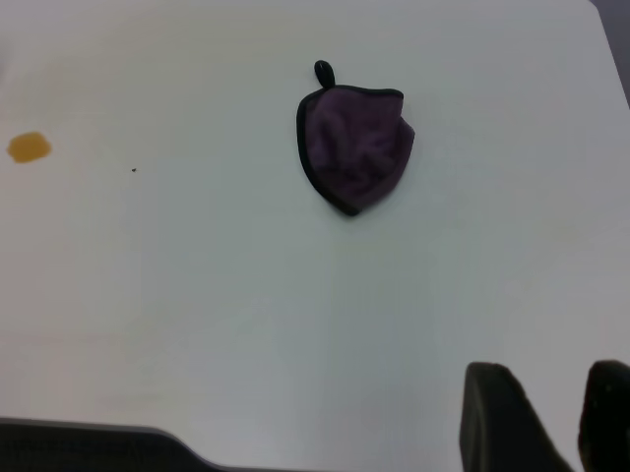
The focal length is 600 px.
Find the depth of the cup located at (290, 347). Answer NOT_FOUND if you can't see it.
NOT_FOUND
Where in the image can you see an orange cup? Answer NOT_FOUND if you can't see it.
NOT_FOUND
For this image, determine the depth of the rag located at (354, 148). Answer NOT_FOUND if you can't see it.
59 cm
